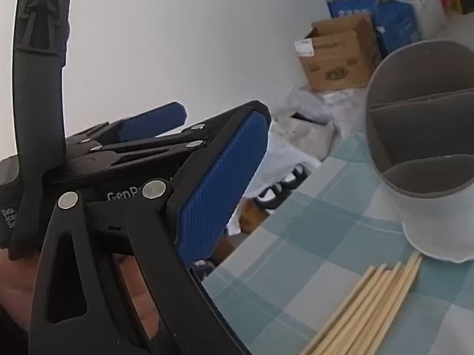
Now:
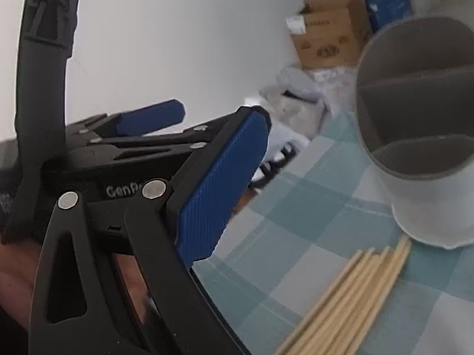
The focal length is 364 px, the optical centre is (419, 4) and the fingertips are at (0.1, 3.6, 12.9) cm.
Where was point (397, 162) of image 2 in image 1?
[407, 181]
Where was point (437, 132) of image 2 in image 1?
[445, 152]
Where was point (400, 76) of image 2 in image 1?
[407, 99]
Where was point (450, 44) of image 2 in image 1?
[455, 68]
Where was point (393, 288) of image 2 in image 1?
[405, 301]
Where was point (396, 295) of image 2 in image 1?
[407, 308]
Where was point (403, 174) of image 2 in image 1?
[413, 192]
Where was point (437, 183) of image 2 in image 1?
[445, 200]
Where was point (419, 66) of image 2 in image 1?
[426, 89]
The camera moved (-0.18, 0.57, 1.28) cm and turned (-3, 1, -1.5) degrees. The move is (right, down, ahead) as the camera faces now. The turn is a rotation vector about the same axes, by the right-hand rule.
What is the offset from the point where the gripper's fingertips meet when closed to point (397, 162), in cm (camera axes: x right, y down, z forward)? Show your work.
In image 1: (407, 181)
Lens distortion: too large to triangulate
Estimated depth ≈ 25.2 cm
Right of the camera ≈ -1.6 cm
Down from the camera ≈ 11.7 cm
From the fingertips = (right, down, depth) − fingertips = (-1.6, 11.7, 25.2) − (0.1, 3.6, 12.9) = (-1.7, 8.1, 12.3) cm
Would closing now pinch that exact spot? no
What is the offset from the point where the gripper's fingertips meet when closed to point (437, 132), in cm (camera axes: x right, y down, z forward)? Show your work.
In image 1: (445, 152)
Lens distortion: small
Corrected for the turn = (445, 152) rotated by (3, -1, 1.5) degrees = (435, 131)
Parallax in x = 435 − 437 = -2 px, too small to triangulate
Estimated depth ≈ 29.1 cm
Right of the camera ≈ 1.5 cm
Down from the camera ≈ 10.7 cm
From the fingertips = (right, down, depth) − fingertips = (1.5, 10.7, 29.1) − (0.1, 3.6, 12.9) = (1.4, 7.1, 16.2) cm
Would closing now pinch that exact spot? no
